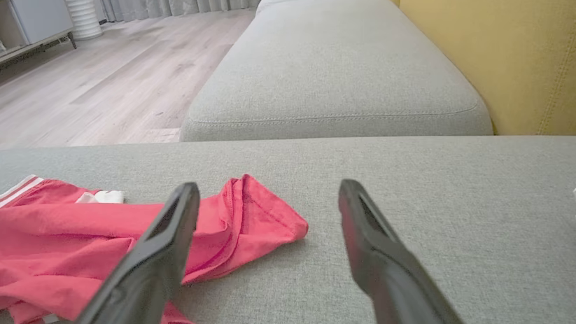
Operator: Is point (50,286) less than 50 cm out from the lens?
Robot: yes
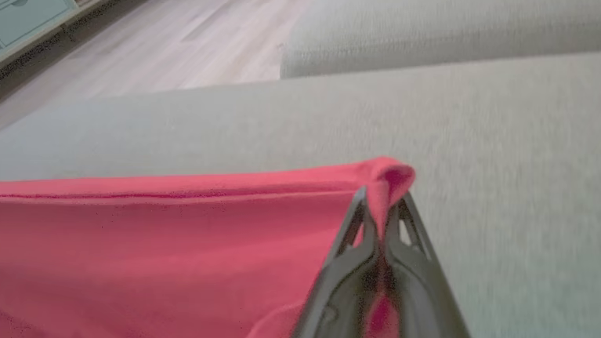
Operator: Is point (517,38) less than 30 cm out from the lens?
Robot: no
